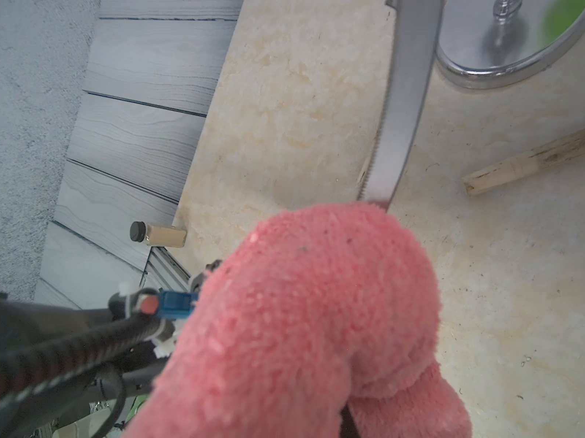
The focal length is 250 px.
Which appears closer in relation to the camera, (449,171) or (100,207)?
(449,171)

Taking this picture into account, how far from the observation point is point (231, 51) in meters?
0.615

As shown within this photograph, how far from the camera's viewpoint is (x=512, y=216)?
0.821 ft

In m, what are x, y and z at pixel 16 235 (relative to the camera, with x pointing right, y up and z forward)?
(-0.522, -0.030, 0.499)

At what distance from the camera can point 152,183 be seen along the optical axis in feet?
2.047

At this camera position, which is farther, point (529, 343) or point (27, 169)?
point (27, 169)

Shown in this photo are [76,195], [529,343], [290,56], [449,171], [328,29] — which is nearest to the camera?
[529,343]

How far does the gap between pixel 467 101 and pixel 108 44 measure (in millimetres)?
616

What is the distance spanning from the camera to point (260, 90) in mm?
531

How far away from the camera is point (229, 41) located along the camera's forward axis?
0.636 metres

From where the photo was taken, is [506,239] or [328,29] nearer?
[506,239]

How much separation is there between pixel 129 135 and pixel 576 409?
781 mm

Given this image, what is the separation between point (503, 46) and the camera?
0.871 feet

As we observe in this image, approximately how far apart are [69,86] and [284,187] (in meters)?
0.426

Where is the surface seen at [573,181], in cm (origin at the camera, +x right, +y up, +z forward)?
(27.6, 3.4, 22.6)

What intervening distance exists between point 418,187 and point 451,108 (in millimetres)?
98

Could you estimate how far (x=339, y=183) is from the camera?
1.262ft

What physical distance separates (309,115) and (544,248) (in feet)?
1.197

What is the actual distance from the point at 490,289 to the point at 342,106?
31.5 centimetres

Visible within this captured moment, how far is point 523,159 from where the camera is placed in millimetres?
237

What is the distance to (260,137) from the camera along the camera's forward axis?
51.2cm

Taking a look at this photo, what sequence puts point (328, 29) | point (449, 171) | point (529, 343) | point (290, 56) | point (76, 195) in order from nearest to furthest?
point (529, 343) < point (449, 171) < point (328, 29) < point (290, 56) < point (76, 195)

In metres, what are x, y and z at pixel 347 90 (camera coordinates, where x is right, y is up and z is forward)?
(0.090, 0.191, 0.401)
